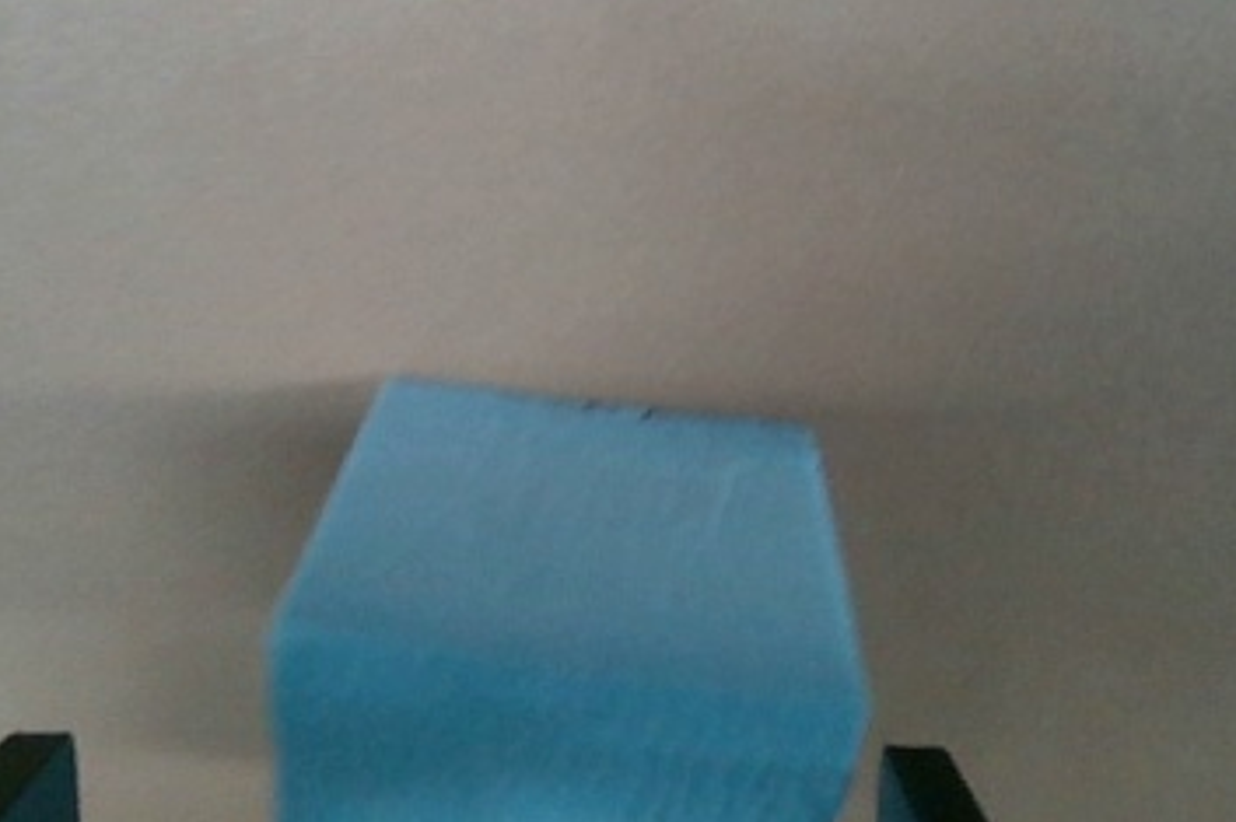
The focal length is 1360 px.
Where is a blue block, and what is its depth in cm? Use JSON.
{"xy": [572, 680], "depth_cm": 13.2}
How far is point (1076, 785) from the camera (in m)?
0.195
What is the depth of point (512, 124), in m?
0.168
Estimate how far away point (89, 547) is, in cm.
19.3
